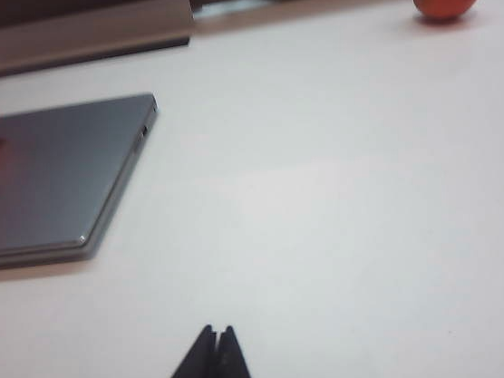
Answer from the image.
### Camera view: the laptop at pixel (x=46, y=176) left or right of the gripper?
left

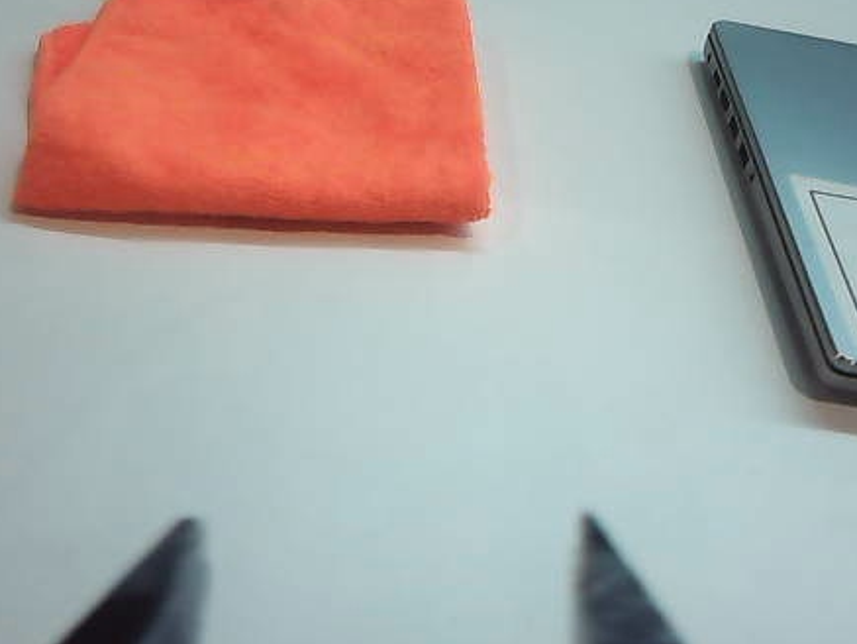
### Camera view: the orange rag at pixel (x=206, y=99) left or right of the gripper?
left

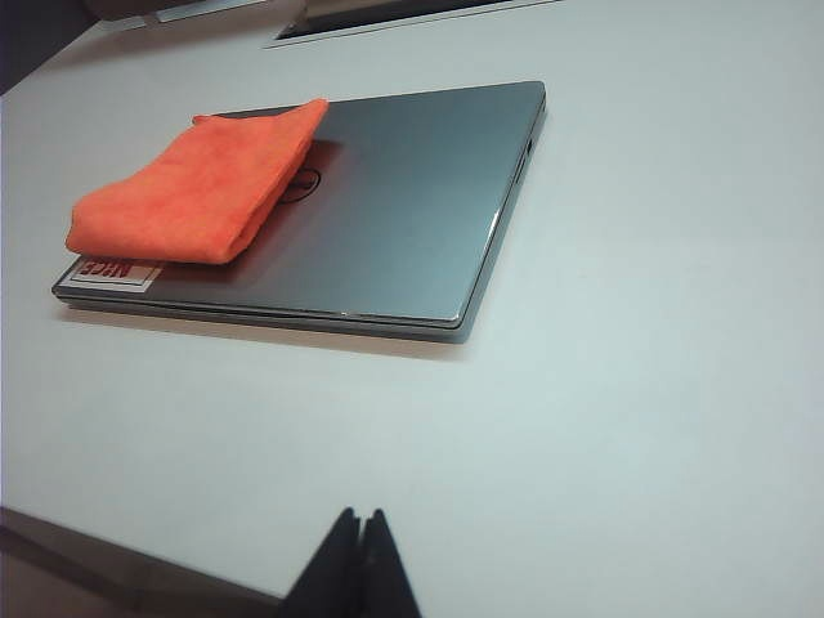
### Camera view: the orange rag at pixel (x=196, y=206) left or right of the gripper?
left

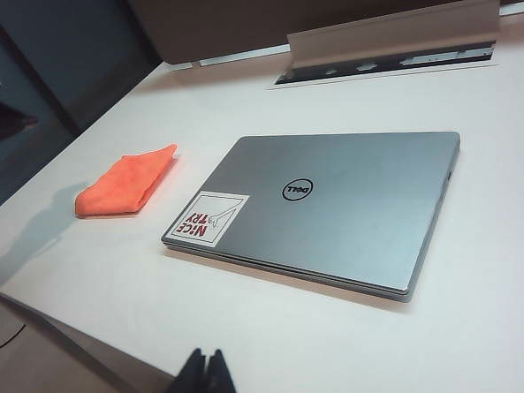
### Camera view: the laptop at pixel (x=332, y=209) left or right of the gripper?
right

